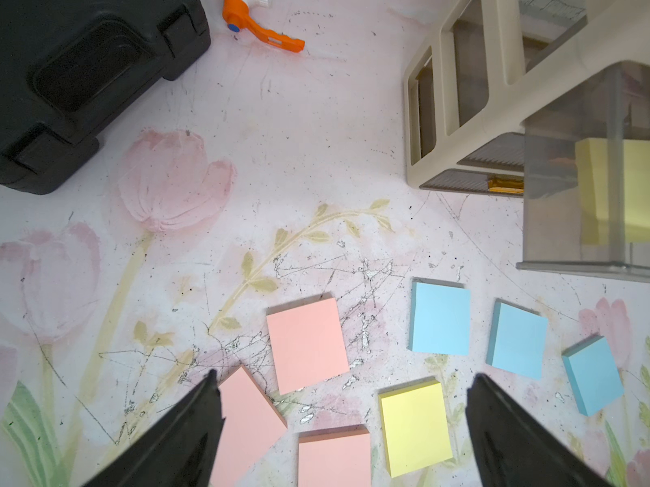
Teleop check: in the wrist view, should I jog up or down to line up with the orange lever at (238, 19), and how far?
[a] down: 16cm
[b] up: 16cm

[b] up: 16cm

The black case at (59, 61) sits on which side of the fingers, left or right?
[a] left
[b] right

[a] left

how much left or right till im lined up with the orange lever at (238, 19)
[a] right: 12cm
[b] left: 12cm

[b] left: 12cm

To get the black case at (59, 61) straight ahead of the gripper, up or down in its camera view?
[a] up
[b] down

[a] up

